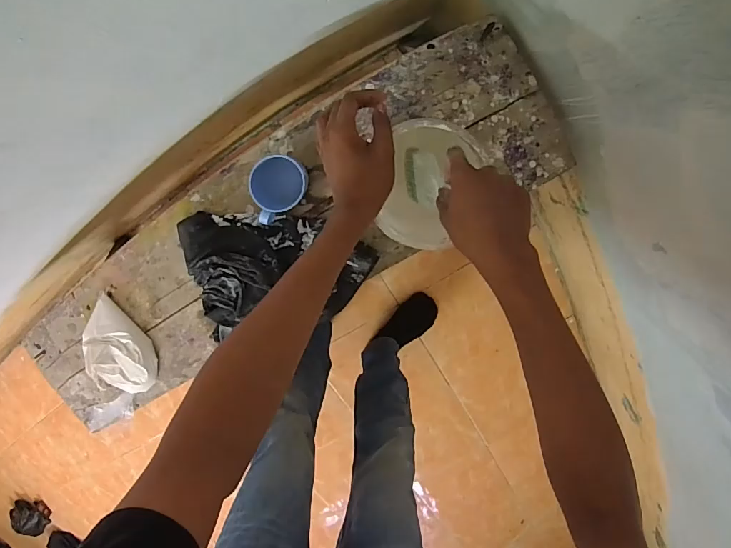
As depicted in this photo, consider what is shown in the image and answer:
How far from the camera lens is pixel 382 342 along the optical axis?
44.50 inches

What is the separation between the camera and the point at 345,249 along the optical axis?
1.421 ft

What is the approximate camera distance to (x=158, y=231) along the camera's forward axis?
2.113 feet

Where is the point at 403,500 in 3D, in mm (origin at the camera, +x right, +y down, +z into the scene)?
(68, 383, 674)

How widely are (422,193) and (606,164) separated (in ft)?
0.895

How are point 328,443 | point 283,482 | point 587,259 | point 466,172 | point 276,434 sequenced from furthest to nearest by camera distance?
point 328,443, point 587,259, point 276,434, point 283,482, point 466,172

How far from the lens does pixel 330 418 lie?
4.307 ft

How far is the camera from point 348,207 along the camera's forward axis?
1.403ft

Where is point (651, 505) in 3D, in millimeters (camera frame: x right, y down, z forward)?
(937, 716, 1047)

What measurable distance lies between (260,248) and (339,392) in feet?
2.459

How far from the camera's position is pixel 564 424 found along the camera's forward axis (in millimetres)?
328

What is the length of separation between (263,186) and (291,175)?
1.70 inches

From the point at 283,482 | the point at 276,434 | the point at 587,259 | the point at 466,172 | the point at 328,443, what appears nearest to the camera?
the point at 466,172

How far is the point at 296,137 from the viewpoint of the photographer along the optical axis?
60.4 cm

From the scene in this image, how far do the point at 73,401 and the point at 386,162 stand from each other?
0.799m

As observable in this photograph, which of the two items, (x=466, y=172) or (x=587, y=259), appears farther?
(x=587, y=259)

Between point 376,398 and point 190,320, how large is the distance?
457 mm

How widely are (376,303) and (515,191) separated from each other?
0.792m

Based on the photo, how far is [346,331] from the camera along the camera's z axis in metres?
1.201

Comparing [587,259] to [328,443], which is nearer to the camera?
[587,259]

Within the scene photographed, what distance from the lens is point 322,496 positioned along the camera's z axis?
1362 mm

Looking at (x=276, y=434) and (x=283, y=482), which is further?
(x=276, y=434)

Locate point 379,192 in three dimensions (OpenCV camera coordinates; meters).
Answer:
(0.014, -0.080, 0.430)
